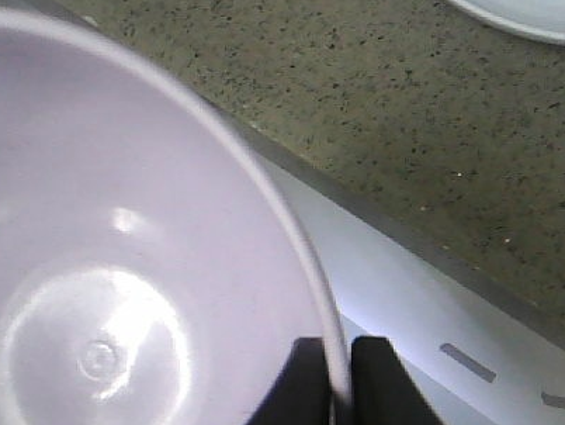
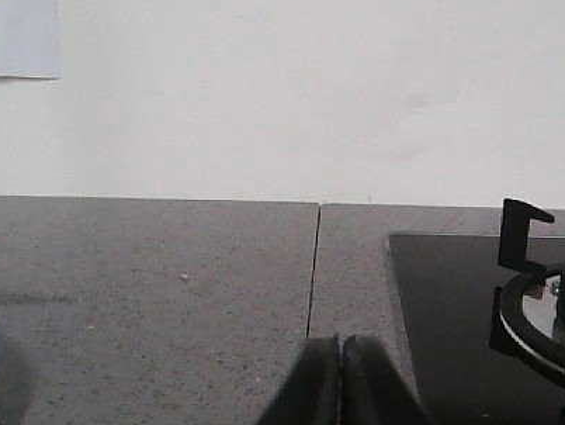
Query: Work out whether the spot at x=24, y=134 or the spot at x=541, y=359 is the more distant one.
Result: spot at x=24, y=134
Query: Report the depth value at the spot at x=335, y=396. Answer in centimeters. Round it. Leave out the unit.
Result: 10
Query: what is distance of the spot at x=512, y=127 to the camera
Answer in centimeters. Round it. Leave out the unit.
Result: 66
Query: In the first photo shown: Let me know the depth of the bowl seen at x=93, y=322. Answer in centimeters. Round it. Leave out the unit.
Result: 16
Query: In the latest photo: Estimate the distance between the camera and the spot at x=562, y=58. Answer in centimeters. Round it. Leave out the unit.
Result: 64
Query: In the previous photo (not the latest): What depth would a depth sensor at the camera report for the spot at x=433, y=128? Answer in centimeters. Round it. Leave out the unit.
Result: 30
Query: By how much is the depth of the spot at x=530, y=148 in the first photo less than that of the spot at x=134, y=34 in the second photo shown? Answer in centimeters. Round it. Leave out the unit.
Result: 36
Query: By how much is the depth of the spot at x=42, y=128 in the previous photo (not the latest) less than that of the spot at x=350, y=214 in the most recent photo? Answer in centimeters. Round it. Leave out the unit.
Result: 50
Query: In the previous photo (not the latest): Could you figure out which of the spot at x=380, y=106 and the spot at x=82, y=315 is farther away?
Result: spot at x=380, y=106
